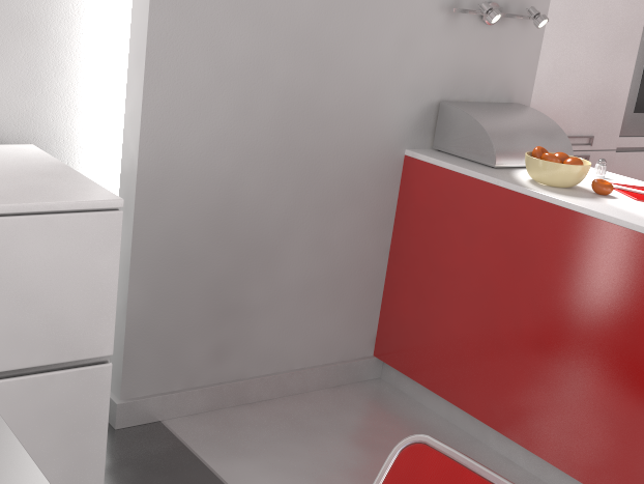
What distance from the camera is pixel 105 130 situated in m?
2.77

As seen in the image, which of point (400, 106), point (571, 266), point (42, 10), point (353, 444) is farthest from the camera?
point (400, 106)

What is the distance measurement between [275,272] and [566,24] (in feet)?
4.97

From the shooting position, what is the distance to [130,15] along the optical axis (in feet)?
8.90

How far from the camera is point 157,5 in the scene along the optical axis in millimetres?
2532

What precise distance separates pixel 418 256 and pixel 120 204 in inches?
54.9

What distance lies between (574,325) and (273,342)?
100 cm

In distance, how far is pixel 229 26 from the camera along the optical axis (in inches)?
106

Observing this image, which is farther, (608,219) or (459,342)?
(459,342)

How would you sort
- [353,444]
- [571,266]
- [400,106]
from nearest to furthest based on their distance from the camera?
[571,266]
[353,444]
[400,106]

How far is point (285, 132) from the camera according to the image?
9.59 ft

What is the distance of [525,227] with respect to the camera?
2.86 metres

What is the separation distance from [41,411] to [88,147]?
0.92 m

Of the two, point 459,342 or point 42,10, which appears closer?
point 42,10

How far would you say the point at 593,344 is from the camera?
106 inches

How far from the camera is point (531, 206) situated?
9.31 feet

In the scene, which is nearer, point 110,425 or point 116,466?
point 116,466

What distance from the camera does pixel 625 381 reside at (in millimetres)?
2619

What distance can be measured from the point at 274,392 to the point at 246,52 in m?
1.19

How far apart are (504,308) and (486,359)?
19cm

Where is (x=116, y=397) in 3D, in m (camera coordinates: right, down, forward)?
(-0.65, 0.49, 2.86)

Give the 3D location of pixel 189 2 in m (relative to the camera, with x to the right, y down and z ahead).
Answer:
(-0.38, -0.68, 2.59)

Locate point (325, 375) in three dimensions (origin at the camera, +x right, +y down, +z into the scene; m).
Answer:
(0.01, 0.48, 3.33)
